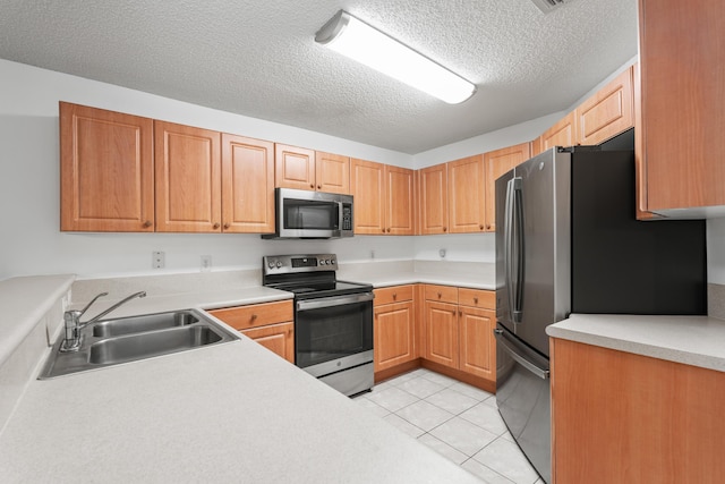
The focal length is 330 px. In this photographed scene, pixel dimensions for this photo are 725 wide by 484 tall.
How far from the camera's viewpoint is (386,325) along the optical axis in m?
2.97

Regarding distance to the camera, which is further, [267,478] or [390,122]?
[390,122]

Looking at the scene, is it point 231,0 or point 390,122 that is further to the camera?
point 390,122

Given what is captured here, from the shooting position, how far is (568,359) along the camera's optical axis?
1.36m

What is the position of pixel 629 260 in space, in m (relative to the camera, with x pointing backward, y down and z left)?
(-1.51, 0.08, -1.23)

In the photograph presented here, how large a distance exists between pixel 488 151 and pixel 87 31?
3.07m

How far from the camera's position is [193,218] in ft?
7.36

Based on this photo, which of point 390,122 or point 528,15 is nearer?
point 528,15

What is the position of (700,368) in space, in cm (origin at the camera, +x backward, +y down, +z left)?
(-103, 40, -106)

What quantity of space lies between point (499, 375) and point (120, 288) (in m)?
2.68

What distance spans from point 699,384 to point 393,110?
2360mm

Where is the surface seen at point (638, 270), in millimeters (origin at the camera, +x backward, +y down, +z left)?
(-1500, 129, -1258)

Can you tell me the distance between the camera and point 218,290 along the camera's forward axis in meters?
2.56

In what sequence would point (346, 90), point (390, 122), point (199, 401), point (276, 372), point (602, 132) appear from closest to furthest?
point (199, 401), point (276, 372), point (602, 132), point (346, 90), point (390, 122)

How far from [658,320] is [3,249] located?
3.42 m

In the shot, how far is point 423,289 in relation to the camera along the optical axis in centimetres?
320

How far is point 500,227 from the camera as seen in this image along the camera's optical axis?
7.56 feet

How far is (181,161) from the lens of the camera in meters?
2.20

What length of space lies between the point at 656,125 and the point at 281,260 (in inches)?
98.9

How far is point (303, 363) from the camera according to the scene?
237cm

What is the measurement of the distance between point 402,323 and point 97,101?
2.86 metres

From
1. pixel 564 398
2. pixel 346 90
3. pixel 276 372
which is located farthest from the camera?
pixel 346 90

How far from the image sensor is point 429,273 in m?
3.79
